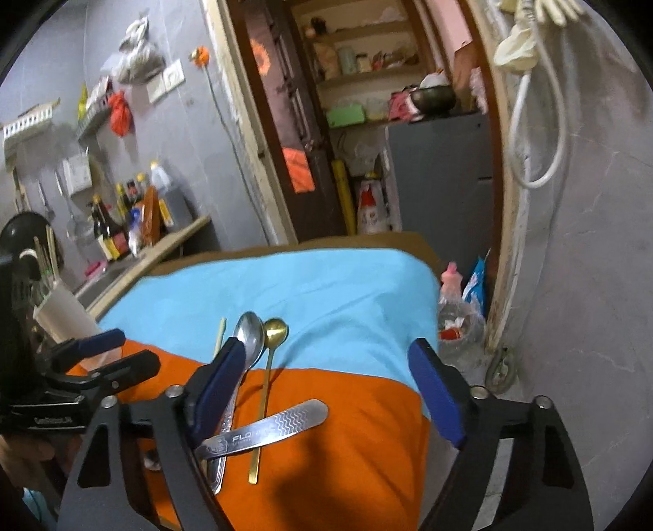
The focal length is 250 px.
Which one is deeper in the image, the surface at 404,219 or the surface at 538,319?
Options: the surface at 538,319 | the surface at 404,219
the surface at 404,219
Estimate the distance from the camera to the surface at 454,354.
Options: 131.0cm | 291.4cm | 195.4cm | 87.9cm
87.9cm
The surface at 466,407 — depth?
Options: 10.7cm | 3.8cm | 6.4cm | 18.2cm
6.4cm
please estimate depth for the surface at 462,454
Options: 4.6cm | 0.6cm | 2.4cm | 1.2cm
4.6cm
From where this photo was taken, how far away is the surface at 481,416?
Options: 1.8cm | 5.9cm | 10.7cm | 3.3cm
5.9cm
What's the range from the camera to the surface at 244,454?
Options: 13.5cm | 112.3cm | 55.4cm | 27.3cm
13.5cm
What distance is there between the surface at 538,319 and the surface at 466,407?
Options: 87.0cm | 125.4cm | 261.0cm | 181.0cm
87.0cm
